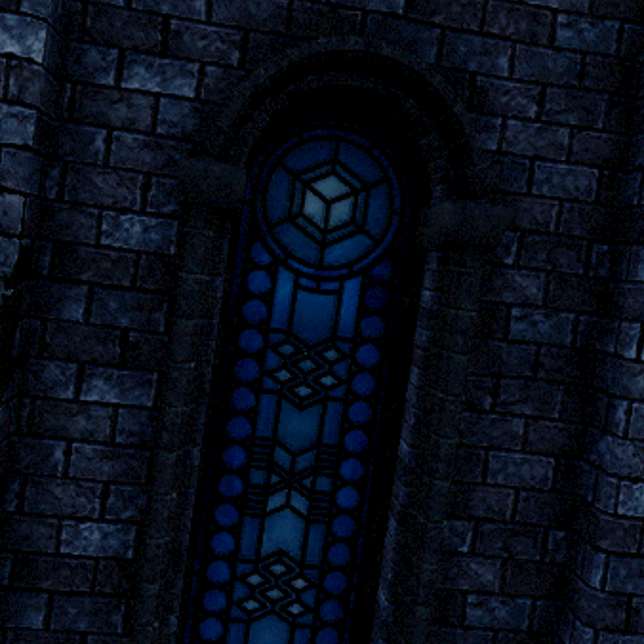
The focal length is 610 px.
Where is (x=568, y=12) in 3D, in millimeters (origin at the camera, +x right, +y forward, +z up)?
(1243, 3013, 1575)

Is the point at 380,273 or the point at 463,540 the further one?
the point at 380,273

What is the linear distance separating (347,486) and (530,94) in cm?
236

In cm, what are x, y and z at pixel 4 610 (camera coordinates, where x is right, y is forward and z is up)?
(-154, 301, -138)

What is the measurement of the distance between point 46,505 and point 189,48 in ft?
7.56

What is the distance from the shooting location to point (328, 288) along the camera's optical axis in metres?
3.47

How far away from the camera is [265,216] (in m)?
3.39

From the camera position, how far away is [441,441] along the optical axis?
2.89 meters

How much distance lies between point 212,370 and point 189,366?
556 millimetres

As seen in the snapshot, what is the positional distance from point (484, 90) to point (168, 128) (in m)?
1.58

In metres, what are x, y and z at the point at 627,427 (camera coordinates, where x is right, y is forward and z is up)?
(1.45, 2.98, -0.49)

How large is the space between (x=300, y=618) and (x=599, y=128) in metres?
3.16

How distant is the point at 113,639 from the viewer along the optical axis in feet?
10.1

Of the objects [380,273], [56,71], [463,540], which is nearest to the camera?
[56,71]

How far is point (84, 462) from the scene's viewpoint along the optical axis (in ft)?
9.76

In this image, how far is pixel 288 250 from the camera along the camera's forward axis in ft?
11.2

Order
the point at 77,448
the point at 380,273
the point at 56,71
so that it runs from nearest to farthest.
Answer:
the point at 56,71, the point at 77,448, the point at 380,273

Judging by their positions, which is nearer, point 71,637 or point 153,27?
point 153,27

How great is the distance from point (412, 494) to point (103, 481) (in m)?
1.51

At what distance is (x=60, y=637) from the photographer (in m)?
3.05

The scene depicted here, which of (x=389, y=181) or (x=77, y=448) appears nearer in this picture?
(x=77, y=448)

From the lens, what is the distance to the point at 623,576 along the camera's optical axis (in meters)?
3.05

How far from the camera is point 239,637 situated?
11.9 ft
